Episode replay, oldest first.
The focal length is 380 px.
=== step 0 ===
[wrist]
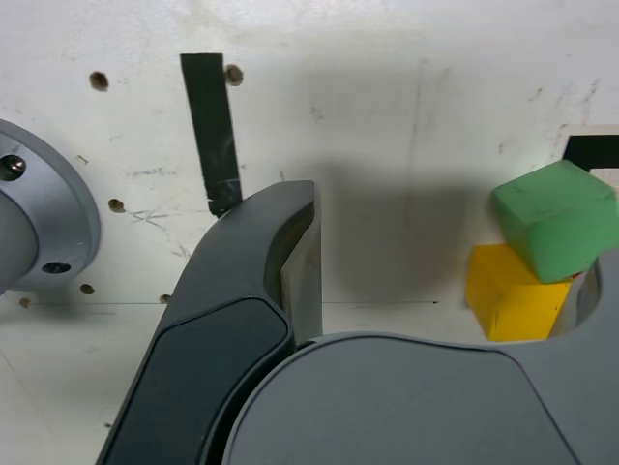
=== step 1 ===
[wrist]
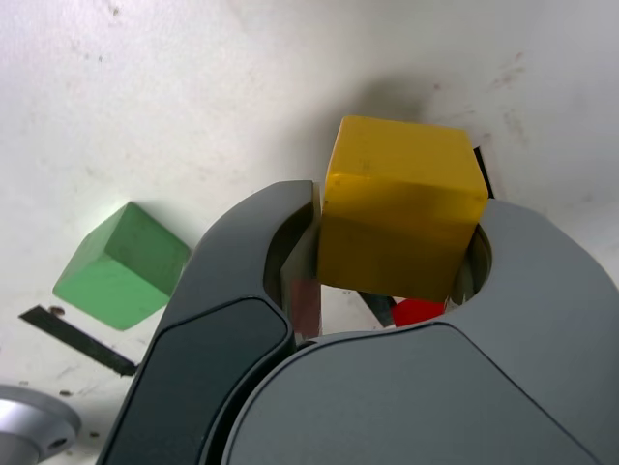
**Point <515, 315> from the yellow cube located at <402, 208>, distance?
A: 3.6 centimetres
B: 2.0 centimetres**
A

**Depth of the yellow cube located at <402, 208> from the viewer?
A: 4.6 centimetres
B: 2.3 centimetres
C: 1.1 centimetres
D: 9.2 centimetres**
D

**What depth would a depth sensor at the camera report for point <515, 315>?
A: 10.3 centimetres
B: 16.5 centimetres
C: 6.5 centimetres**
C

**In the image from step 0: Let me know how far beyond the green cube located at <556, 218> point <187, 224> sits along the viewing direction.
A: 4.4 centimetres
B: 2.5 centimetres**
A

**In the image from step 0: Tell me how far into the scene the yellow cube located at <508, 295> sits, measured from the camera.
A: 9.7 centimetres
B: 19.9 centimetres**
B

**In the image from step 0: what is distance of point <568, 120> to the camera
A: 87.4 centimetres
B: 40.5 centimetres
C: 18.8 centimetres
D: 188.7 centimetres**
C

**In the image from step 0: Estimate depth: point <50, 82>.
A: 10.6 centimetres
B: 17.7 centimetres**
B

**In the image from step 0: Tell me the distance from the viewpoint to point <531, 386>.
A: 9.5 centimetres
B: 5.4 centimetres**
B

